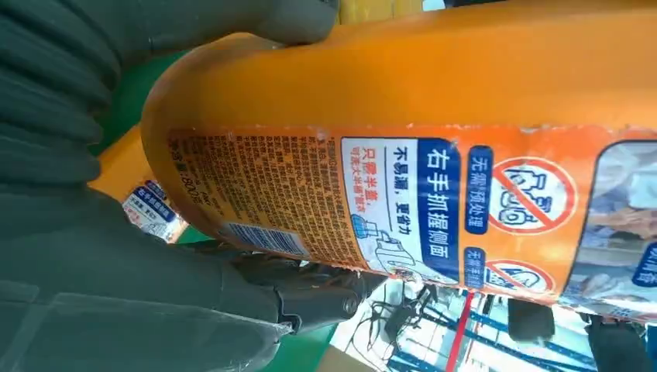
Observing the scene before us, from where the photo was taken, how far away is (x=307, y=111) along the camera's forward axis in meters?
0.093

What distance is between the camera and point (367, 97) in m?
0.086

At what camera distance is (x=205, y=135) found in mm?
105

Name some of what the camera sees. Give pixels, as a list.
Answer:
- label [404,210]

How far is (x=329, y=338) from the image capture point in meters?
0.700
